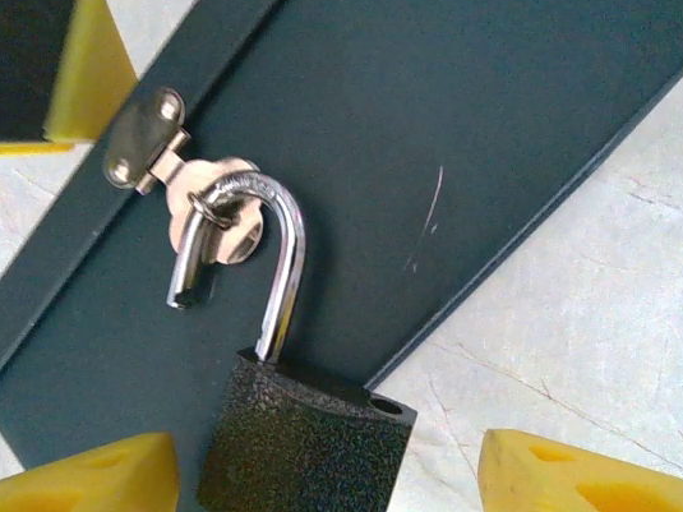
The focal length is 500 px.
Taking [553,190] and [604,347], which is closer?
[553,190]

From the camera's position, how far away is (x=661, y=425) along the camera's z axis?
0.18m

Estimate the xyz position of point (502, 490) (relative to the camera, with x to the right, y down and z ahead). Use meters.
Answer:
(0.026, 0.039, 0.082)

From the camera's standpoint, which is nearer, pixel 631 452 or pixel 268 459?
pixel 268 459

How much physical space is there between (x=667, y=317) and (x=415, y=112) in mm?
146

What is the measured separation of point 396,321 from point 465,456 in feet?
0.45

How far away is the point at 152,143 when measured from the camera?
9.8 cm

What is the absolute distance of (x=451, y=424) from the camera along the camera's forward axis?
202 millimetres

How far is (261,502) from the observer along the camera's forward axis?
3.04 inches

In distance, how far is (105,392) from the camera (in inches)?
4.15

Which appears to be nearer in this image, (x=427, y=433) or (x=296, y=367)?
(x=296, y=367)

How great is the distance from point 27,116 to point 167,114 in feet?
0.09

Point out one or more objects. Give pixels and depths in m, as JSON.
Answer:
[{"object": "polished steel shackle", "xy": [284, 253], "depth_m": 0.085}, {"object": "box", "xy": [465, 112], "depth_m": 0.085}]

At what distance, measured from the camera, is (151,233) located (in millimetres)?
102

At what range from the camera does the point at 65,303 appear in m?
0.11

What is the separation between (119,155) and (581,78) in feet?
0.28

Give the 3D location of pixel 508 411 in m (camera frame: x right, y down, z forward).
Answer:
(0.065, 0.060, 0.195)

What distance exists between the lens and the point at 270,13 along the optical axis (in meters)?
0.10
